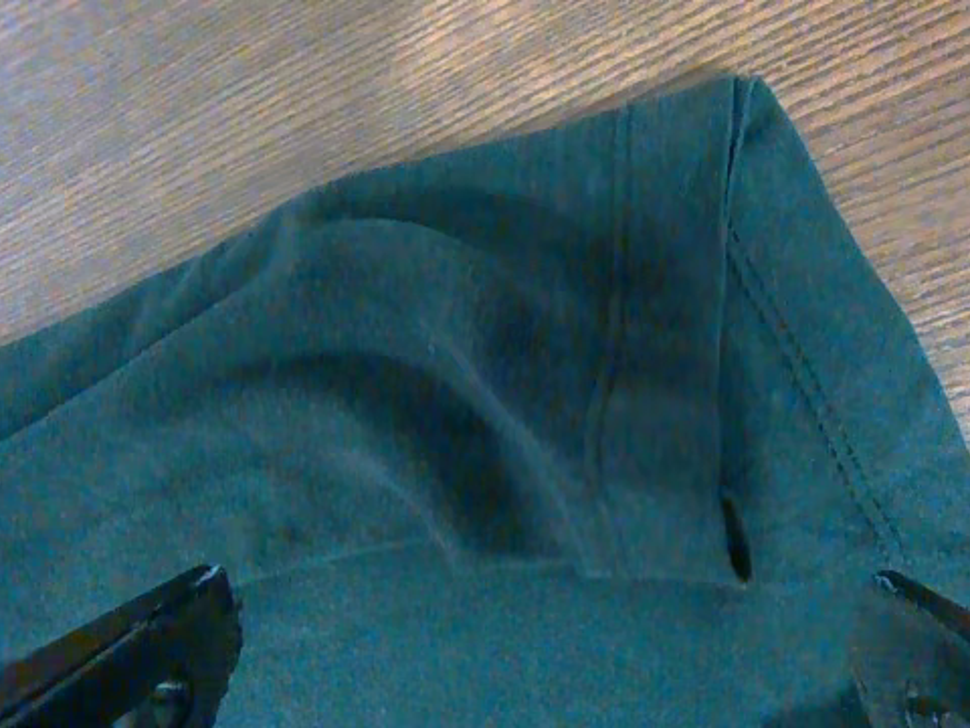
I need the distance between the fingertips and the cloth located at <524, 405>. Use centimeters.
5.5 cm
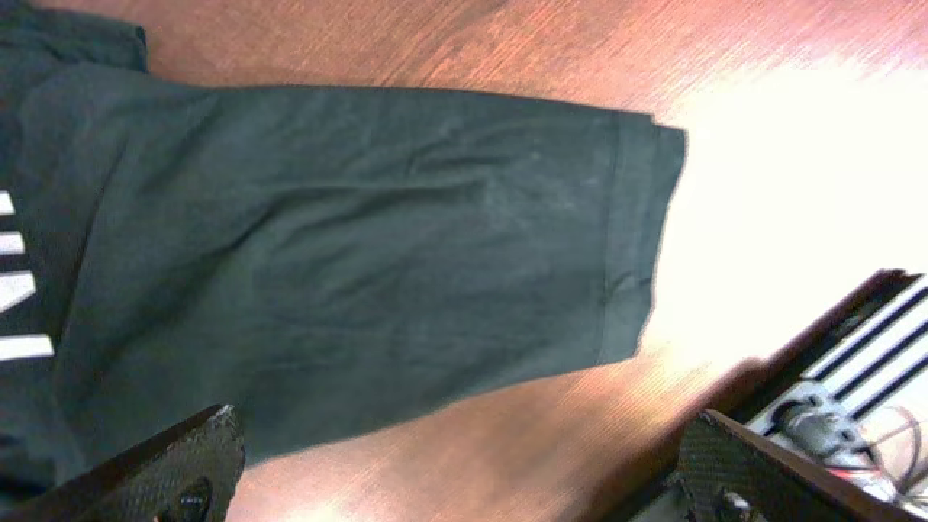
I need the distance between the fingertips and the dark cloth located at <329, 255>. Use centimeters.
26.0 cm
